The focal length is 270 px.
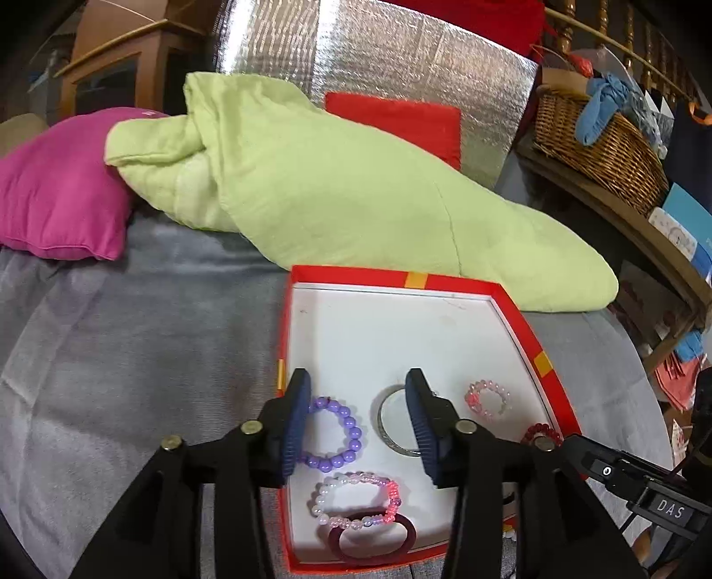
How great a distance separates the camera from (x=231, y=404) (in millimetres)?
184

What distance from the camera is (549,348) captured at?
296mm

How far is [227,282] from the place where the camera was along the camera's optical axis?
0.939 feet

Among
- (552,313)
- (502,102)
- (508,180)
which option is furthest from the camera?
(508,180)

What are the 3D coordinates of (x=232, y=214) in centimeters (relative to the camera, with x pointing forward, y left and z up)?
(23.0, 11.7, 8.7)

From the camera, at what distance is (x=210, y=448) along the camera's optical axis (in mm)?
67

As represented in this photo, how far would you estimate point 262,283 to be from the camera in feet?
0.951

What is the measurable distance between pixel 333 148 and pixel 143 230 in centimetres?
26.8

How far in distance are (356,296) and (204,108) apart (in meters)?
0.282

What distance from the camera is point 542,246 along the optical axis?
0.322 metres

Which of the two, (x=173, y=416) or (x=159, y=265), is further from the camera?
(x=159, y=265)

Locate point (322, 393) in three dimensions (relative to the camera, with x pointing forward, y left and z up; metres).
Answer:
(0.205, 0.026, -0.069)

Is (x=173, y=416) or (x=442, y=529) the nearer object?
(x=442, y=529)

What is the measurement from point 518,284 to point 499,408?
0.185 meters

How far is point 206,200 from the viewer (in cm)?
23.7

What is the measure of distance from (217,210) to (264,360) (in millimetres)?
163

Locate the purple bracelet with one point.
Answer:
(334, 434)

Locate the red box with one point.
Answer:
(525, 332)

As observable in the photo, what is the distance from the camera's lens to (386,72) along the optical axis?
56.7 centimetres
